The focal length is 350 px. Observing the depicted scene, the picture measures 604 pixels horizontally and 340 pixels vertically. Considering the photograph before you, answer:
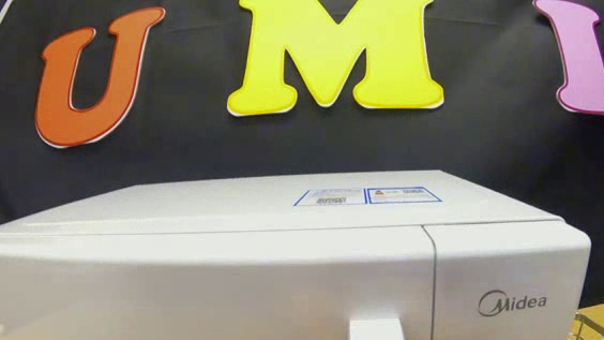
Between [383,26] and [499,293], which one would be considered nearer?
[499,293]

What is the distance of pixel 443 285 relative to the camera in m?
0.106

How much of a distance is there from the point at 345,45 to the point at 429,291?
1.670 feet

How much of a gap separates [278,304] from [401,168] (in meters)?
0.430

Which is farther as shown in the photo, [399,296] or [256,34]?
[256,34]

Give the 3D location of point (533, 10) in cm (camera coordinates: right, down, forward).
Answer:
(40.6, -38.5, 49.0)

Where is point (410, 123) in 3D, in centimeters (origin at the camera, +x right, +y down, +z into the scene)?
(16.5, -8.6, 51.4)

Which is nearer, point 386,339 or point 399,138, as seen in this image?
point 386,339

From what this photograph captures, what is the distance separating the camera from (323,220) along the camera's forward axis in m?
0.141

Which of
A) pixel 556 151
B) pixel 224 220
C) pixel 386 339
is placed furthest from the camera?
pixel 556 151

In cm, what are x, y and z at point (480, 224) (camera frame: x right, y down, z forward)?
(7.0, 2.3, 12.1)

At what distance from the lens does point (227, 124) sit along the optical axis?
0.538 metres

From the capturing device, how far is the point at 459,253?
105 millimetres

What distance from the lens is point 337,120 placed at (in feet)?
1.729

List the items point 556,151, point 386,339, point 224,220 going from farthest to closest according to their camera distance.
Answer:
point 556,151, point 224,220, point 386,339

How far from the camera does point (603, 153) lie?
443mm

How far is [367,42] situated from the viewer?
528mm

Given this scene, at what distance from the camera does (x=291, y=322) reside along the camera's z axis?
11.6cm

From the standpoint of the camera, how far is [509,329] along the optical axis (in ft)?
0.337

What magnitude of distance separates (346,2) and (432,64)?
0.197 m

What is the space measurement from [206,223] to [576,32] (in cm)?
71.7

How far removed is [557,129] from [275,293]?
58.4 centimetres

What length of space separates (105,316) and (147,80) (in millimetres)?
515
